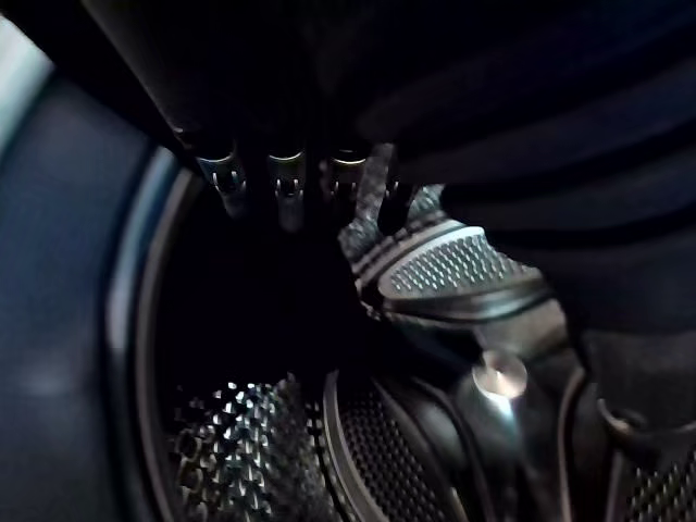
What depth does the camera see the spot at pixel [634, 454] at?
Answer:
Roughly 116 mm.
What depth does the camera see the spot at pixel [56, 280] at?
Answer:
Roughly 105 mm.
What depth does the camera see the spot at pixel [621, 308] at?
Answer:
Roughly 79 mm.
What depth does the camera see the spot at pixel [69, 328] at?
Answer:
Roughly 107 mm.
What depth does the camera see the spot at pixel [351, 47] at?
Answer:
Roughly 61 mm.
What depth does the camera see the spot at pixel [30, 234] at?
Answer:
Roughly 100 mm.
